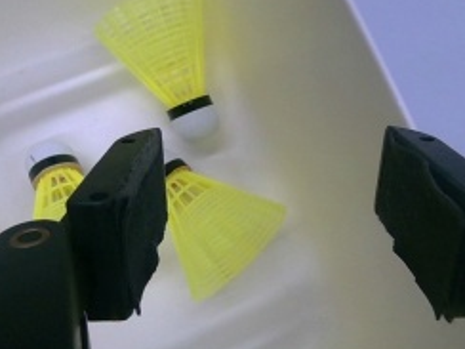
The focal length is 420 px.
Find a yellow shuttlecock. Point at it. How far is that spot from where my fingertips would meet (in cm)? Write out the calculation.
Where the fingertips would meet: pixel (262, 157), depth: about 10.8 cm
Yellow shuttlecock: pixel (225, 222), depth: about 22.7 cm
Ahead = object depth - fingertip depth = 22.7 - 10.8 = 11.9 cm
Right of the fingertips: about -1.5 cm
Down from the fingertips: about 3.0 cm
Total distance = sqrt(ahead^2 + right^2 + down^2) = sqrt(11.9^2 + (-1.5)^2 + 3.0^2) = 12.4 cm
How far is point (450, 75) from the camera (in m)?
0.282
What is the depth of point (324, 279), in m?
0.247
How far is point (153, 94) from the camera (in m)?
0.239
